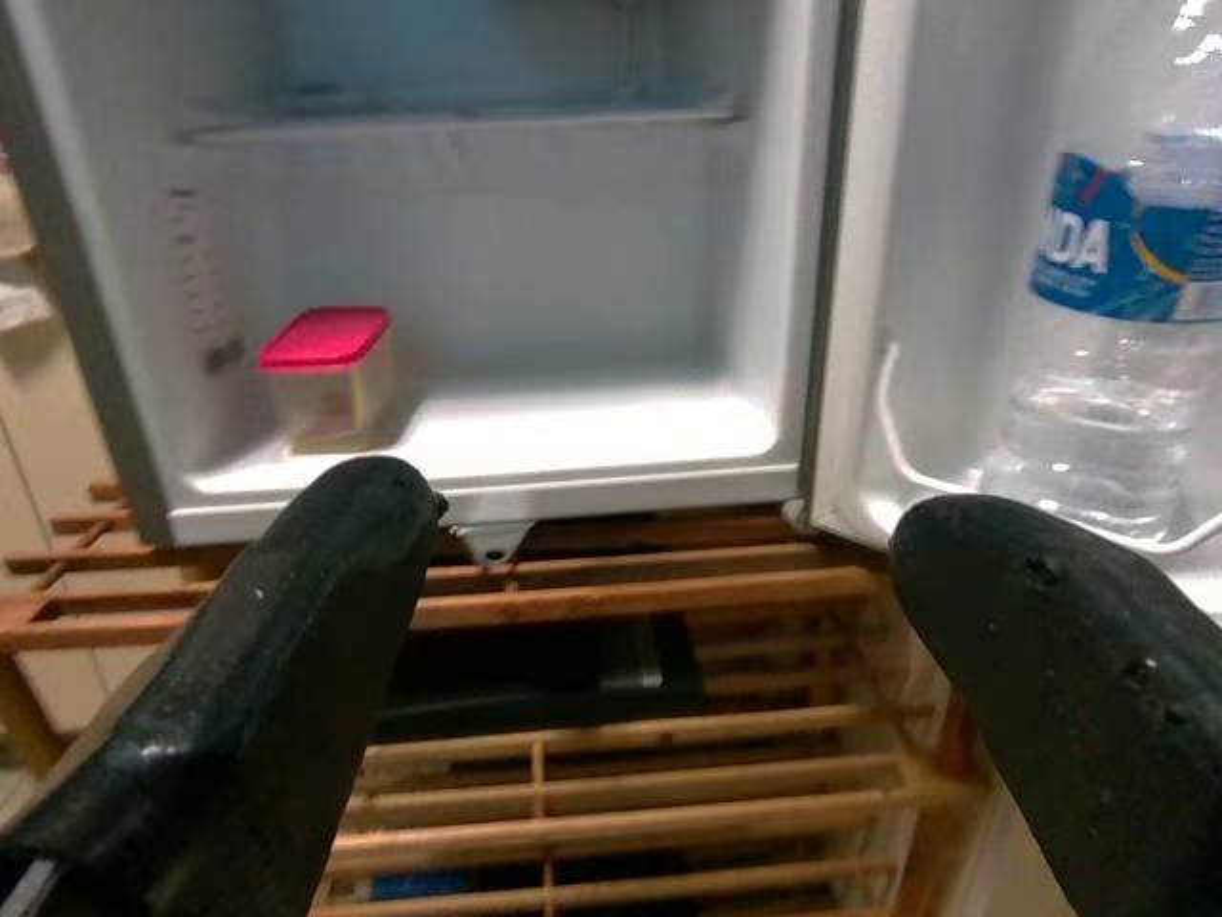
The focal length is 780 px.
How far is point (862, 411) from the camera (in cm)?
32.1
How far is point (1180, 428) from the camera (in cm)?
25.7
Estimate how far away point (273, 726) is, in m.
0.06
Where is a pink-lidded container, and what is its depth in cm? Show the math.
Location: (329, 363)
Endpoints: (270, 378), (392, 378)
Apparent size = 392 - 270 = 122 px
True size ~ 7.7 cm
Depth = focal length * true size / apparent size = 780 * 7.7 / 122 = 49.2 cm
